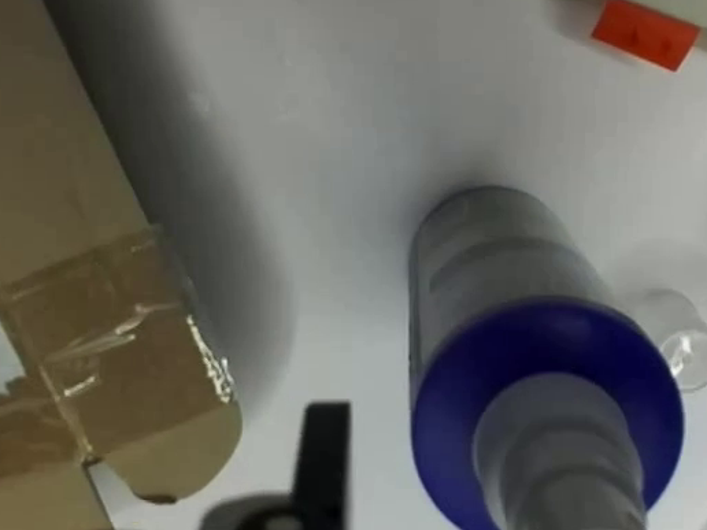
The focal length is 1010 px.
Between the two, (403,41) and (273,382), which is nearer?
(403,41)

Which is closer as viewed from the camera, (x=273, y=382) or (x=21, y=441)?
(x=21, y=441)

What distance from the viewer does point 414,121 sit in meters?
0.301

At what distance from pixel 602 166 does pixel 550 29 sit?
0.143 ft

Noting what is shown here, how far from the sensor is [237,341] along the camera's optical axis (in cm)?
32.0

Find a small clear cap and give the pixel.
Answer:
(687,347)

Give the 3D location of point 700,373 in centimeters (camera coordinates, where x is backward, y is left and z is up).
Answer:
(-29.0, -10.2, -3.2)

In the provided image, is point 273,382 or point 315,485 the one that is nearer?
point 315,485

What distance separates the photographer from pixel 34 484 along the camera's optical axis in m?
0.275

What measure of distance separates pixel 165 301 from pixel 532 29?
0.430ft

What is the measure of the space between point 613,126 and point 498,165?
0.118ft

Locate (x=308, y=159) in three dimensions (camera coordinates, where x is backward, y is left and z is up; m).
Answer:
(-0.305, 0.013, 0.031)

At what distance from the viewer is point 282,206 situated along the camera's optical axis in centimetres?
30.9

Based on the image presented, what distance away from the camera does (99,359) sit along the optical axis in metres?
0.264

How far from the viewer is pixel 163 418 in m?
0.270

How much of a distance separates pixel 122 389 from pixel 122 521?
88 mm

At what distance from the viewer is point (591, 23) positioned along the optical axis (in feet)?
0.965

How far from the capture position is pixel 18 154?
0.818 ft
